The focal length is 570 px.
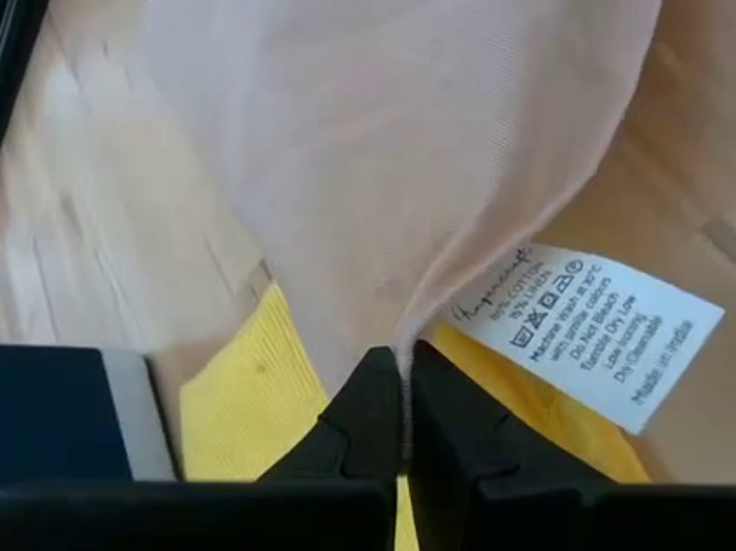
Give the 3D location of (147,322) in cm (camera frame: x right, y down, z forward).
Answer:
(-12.1, 2.6, 30.4)

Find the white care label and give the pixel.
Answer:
(590,325)

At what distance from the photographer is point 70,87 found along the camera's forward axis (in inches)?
15.18

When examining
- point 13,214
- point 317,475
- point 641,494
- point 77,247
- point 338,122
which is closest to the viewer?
point 641,494

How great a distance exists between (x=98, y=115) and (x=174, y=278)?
145mm

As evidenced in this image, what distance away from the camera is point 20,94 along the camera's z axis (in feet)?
1.510

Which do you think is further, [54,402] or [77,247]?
[77,247]

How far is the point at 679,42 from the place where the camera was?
0.133 meters

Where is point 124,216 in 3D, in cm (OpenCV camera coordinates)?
(-14.3, -3.5, 32.5)

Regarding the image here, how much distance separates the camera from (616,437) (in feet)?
0.448

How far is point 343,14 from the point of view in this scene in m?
0.183

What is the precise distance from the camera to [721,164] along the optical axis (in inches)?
5.00

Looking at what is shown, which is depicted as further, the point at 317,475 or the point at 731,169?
the point at 731,169

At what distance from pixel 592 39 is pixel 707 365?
3.15 inches

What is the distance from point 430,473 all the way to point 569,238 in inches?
3.56

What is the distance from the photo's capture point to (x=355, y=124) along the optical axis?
0.574 ft

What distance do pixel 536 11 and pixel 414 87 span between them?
3.9 cm

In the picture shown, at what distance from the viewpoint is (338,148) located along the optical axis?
7.03 inches
